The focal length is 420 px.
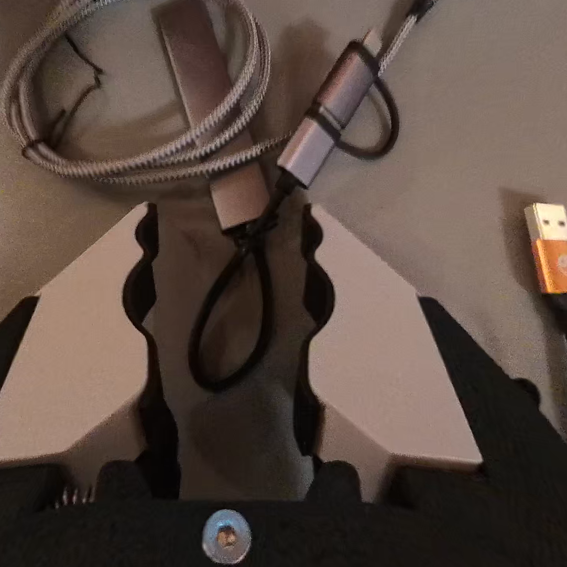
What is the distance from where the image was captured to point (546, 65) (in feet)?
0.550

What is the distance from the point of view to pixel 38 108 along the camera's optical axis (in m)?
0.165

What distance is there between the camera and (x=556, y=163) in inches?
6.30

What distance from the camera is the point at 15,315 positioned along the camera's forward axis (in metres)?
0.082

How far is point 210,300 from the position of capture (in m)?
0.145

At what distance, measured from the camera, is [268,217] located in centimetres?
14.5

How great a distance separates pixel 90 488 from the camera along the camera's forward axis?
0.067 metres

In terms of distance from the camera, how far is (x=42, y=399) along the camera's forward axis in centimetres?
6.8

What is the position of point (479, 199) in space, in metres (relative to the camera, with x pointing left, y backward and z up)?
(-0.067, -0.157, 0.031)

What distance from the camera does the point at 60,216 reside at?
0.510 feet
